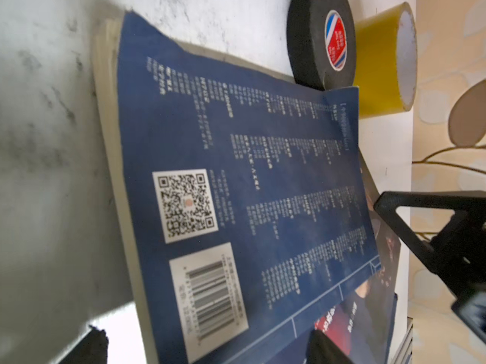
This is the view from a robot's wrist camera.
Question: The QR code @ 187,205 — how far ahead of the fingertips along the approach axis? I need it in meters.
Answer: 0.025

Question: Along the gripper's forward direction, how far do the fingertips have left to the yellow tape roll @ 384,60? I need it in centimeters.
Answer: 18.4

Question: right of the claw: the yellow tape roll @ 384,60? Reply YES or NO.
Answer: YES

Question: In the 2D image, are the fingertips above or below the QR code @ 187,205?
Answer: below

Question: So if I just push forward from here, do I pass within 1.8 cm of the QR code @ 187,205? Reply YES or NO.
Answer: NO

